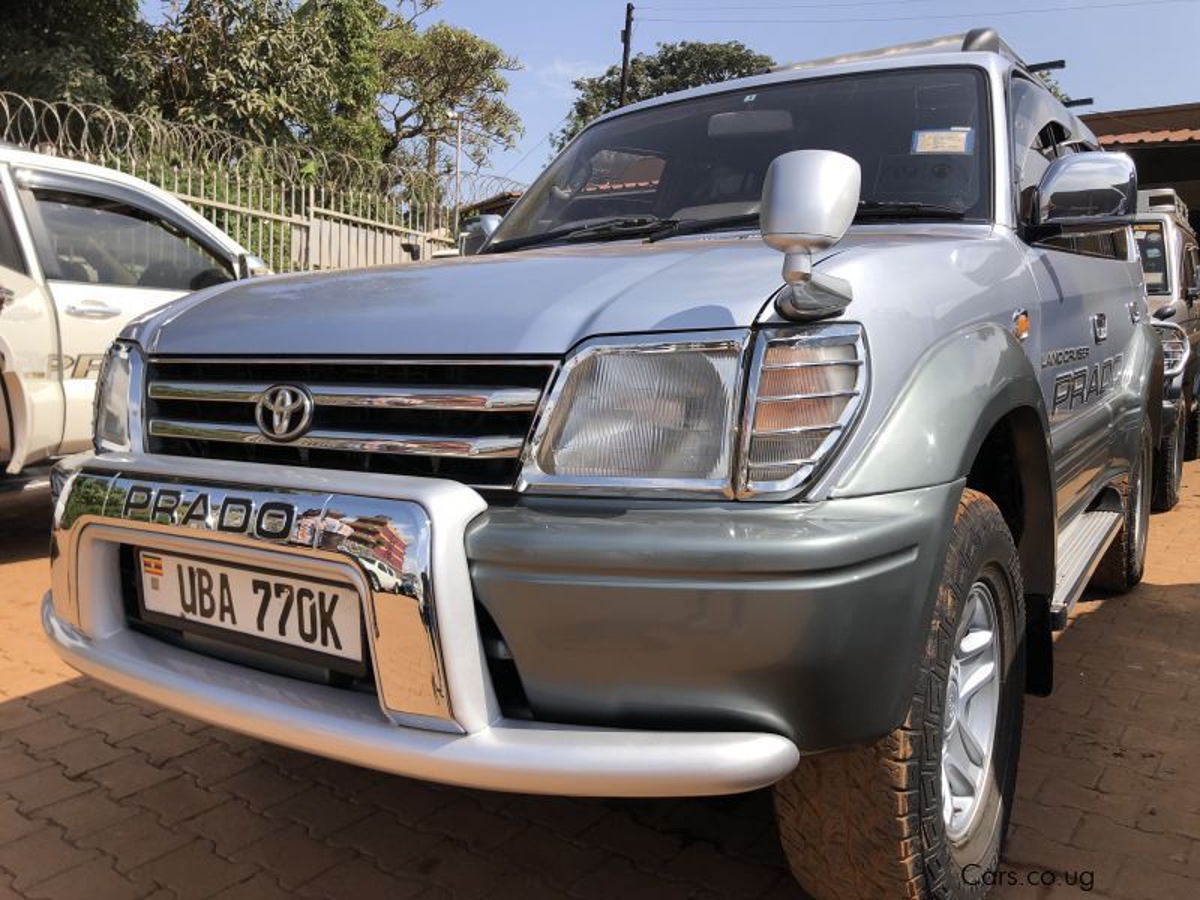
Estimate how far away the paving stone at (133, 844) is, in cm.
235.2
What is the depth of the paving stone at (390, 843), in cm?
235.0
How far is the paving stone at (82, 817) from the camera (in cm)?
247.5
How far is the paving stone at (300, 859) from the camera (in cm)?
229.1
